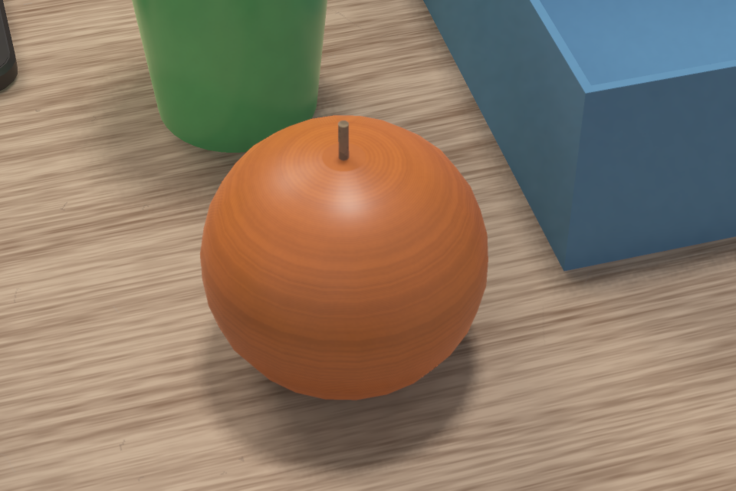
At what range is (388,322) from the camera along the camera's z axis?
0.38 m

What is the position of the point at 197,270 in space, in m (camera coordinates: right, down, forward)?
(-0.047, 0.007, 0.453)

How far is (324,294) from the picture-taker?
0.38 meters

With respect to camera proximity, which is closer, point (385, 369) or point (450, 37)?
point (385, 369)

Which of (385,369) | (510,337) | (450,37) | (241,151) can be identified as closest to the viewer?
(385,369)

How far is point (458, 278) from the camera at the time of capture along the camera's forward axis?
38.7 cm

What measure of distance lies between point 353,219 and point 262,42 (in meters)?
0.10

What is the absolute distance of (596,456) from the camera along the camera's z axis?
1.334 feet

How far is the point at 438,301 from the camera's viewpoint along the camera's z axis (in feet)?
1.26

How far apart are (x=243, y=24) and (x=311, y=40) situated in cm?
2.8

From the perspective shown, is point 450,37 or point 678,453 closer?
point 678,453

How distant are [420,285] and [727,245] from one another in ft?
0.40

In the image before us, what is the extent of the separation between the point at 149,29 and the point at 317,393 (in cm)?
12.7

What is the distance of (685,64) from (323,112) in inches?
4.53

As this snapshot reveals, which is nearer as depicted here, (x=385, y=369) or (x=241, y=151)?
(x=385, y=369)

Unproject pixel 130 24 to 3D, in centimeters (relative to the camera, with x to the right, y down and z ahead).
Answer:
(-7.7, -7.2, 53.4)

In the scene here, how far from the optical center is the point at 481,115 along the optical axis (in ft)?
1.64

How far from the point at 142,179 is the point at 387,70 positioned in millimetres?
88

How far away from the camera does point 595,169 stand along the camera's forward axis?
1.407 feet

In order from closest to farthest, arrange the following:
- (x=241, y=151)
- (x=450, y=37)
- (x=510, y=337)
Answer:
(x=510, y=337) → (x=241, y=151) → (x=450, y=37)

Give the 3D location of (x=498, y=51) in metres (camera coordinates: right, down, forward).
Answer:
(0.038, -0.056, 0.473)

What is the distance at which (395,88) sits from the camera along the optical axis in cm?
51.0

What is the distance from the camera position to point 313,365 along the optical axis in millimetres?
386
